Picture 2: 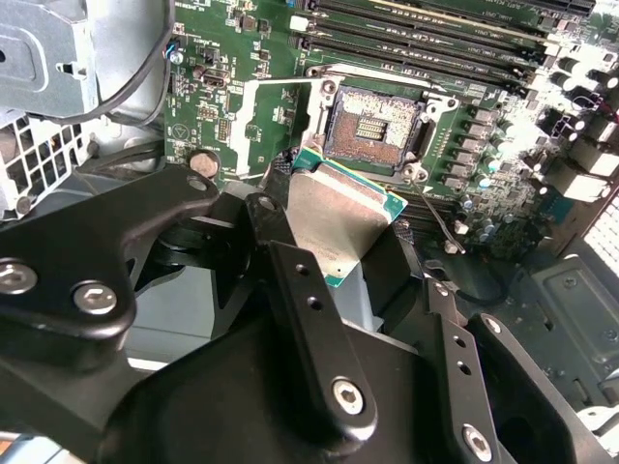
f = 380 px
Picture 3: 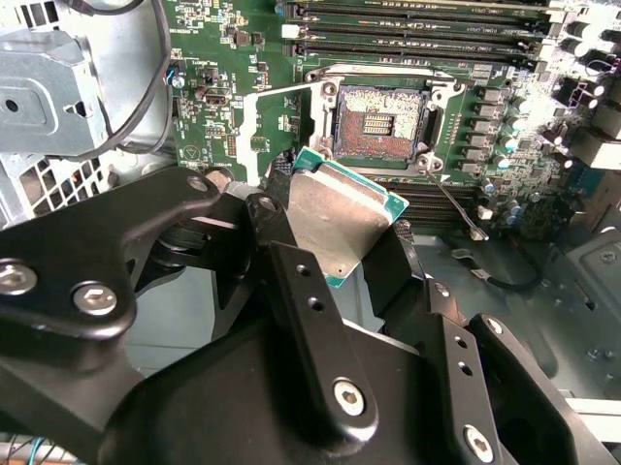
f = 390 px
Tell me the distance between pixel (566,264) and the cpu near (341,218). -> 20.8 centimeters
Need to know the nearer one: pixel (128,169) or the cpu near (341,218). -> The cpu near (341,218)
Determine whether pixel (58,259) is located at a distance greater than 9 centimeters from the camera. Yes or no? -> No
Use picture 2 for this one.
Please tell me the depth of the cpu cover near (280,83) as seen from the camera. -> 25.0 centimeters
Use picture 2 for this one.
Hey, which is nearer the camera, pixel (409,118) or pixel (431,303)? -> Pixel (431,303)
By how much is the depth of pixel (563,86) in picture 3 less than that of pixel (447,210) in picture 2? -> 5.6 centimeters
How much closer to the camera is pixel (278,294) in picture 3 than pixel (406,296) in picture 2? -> 4.1 centimeters
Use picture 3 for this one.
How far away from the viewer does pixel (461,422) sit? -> 7.0 centimeters
